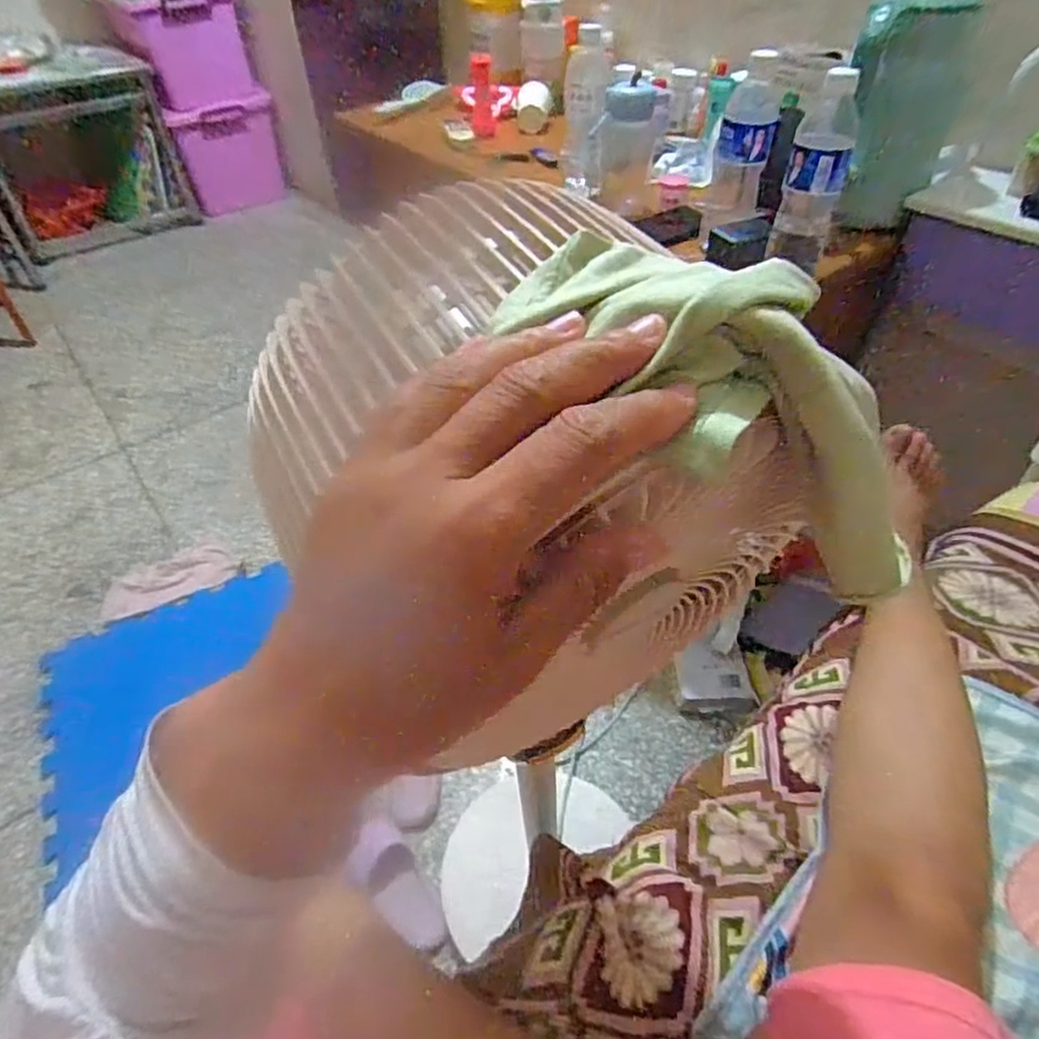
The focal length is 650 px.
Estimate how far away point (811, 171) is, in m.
0.67
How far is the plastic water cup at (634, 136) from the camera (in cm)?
95.3
